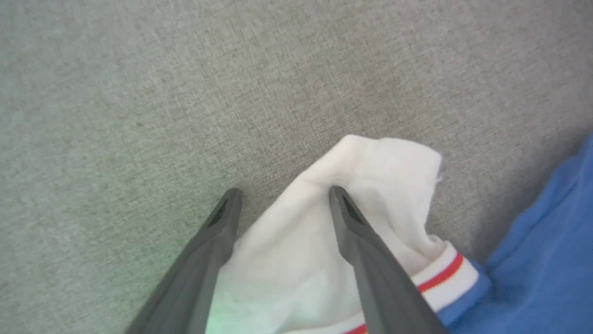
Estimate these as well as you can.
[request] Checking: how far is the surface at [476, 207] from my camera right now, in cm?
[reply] 10.4cm
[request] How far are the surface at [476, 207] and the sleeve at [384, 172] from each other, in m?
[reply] 0.049m
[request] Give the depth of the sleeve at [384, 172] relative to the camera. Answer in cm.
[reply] 9.8cm
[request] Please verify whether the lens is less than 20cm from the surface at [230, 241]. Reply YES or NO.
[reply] YES
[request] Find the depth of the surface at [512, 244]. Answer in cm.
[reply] 10.3cm
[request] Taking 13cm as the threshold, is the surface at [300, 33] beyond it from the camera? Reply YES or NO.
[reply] NO
